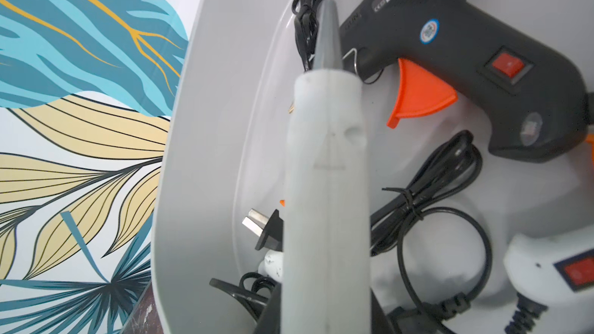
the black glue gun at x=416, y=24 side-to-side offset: Right by 2.1in
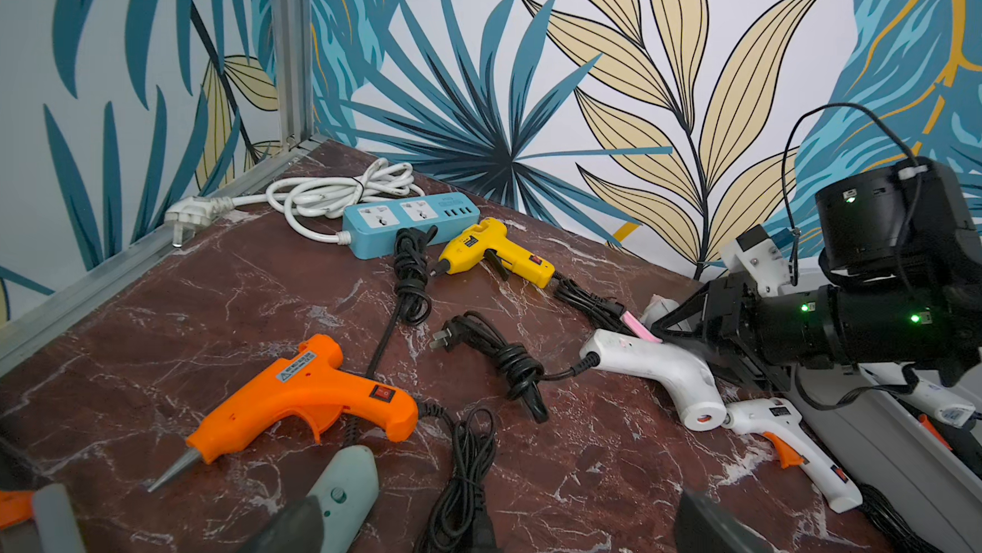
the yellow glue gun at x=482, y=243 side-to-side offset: Left by 0.7in
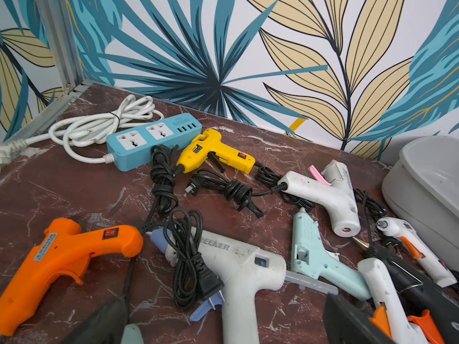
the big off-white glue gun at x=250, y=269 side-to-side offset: Right by 1.2in
